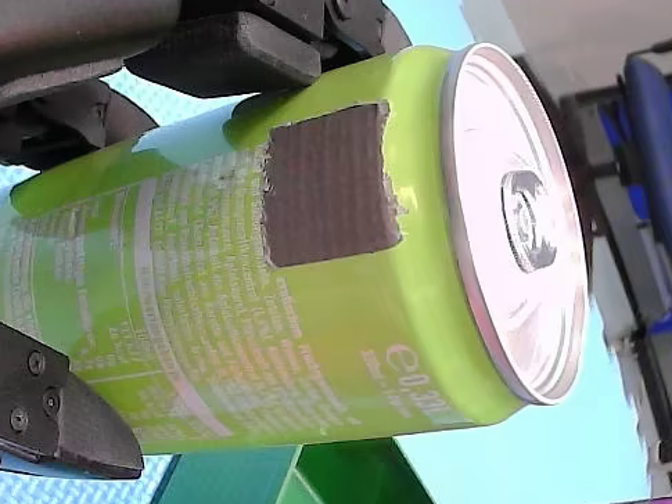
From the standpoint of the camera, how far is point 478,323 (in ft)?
0.367

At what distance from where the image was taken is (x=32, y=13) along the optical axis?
0.253 ft

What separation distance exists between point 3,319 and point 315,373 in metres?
0.057

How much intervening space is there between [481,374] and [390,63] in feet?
0.140

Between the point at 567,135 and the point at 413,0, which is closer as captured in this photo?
the point at 413,0

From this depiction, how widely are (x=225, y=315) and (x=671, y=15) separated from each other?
2.554 meters

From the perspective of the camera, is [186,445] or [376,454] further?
[376,454]

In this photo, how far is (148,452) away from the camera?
0.155m

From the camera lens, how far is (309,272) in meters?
0.117

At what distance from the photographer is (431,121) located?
114 millimetres

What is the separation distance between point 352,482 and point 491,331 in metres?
0.215

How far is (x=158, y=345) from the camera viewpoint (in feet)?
0.432

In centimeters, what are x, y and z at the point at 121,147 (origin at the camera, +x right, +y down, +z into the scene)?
(-3.5, -1.7, 14.7)

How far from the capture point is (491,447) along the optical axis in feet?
1.586

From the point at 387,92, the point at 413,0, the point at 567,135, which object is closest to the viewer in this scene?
the point at 387,92

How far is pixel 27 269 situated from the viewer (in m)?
0.145

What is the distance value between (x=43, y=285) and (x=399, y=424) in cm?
6.0

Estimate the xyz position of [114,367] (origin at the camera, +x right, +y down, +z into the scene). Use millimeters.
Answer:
(-33, 17, 137)

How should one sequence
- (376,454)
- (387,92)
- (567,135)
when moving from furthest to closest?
(567,135) → (376,454) → (387,92)

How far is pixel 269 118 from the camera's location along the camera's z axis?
0.418 ft

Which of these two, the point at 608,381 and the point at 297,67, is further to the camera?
the point at 608,381

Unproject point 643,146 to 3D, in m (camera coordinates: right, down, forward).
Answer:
(0.720, -0.253, 2.019)
